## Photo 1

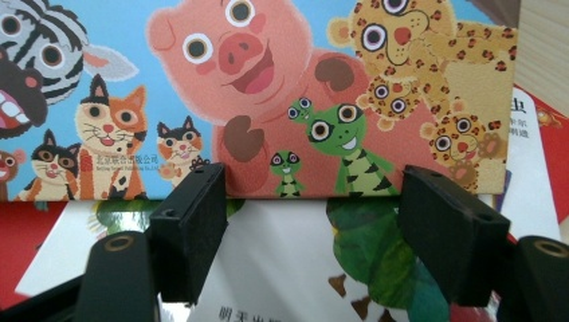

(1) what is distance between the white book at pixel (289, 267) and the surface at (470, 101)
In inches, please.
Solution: roughly 3.0 inches
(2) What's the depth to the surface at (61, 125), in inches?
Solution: That's 3.4 inches.
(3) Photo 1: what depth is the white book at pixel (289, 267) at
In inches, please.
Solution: Estimated at 3.8 inches.
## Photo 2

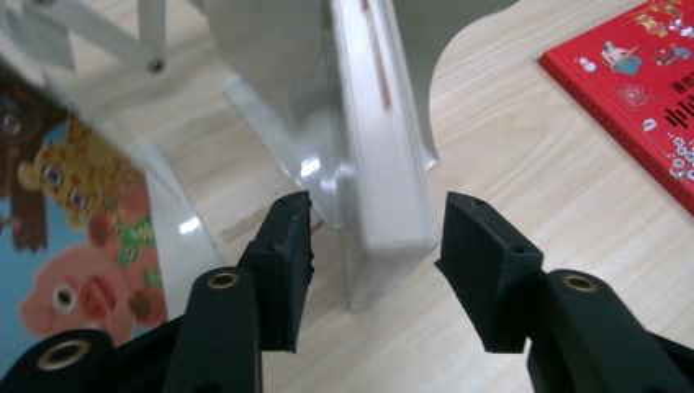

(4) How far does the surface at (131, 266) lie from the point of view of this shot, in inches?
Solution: 6.7 inches or so.
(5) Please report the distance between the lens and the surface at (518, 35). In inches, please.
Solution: I'd estimate 11.2 inches.
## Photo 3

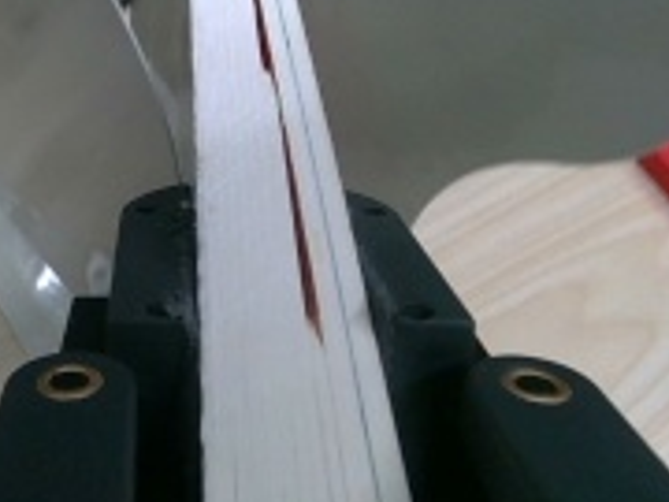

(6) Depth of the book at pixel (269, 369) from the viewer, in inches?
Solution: About 2.8 inches.
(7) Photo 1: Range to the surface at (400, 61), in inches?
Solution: 3.2 inches.
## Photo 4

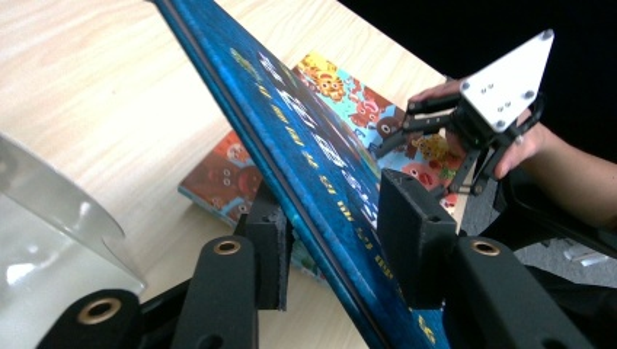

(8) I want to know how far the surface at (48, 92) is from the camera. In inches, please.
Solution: The depth is 12.2 inches.
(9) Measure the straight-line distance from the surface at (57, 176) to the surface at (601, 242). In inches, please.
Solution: 26.8 inches
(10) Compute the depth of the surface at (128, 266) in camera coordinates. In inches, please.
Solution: Depth: 10.1 inches.
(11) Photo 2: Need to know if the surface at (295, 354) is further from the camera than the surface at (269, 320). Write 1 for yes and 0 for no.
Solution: 1
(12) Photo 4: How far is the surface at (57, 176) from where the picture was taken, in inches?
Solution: Looks like 4.9 inches.
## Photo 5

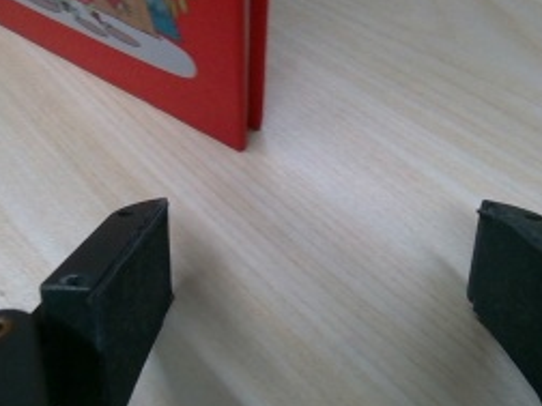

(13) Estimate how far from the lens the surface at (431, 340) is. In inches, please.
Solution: Estimated at 3.9 inches.
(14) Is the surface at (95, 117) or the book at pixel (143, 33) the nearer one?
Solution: The book at pixel (143, 33) is closer.
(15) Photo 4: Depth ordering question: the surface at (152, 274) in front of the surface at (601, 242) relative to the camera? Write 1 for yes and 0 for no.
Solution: 1
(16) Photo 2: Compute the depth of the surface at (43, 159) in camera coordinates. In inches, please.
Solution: I'd say 5.5 inches.
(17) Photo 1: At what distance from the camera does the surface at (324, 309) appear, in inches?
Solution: About 3.6 inches from the camera.
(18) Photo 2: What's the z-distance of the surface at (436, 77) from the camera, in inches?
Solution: 10.3 inches from the camera.
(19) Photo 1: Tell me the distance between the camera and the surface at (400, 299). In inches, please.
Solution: Its depth is about 3.7 inches.
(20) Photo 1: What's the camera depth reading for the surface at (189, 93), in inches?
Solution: 3.3 inches, roughly.
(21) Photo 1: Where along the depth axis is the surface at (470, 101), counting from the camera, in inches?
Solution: Around 3.3 inches.
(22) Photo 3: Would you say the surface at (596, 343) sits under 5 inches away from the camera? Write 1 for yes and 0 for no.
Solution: 0
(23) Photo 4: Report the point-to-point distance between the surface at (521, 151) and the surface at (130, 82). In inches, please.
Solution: 17.1 inches or so.
